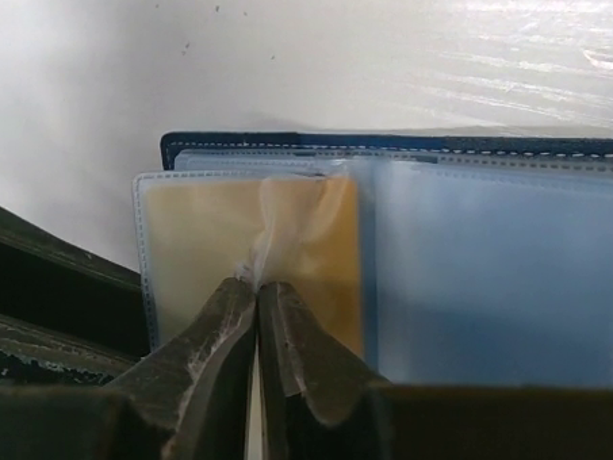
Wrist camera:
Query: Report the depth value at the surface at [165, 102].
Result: 19.7 centimetres
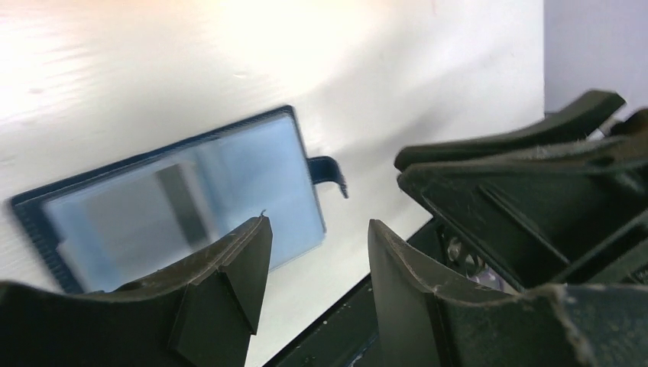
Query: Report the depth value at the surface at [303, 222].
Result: 24.4 centimetres
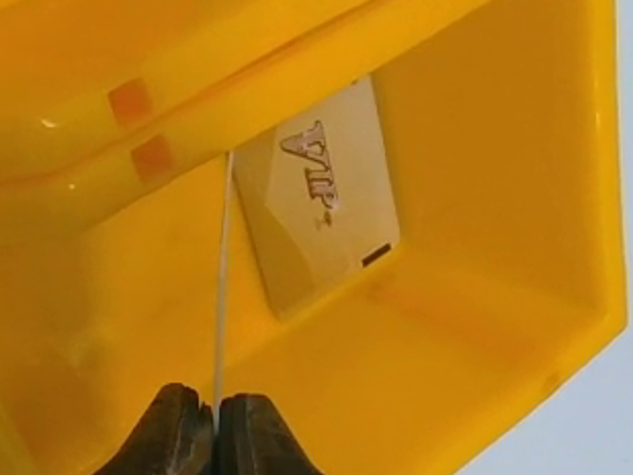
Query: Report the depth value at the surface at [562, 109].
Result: 22.9 centimetres
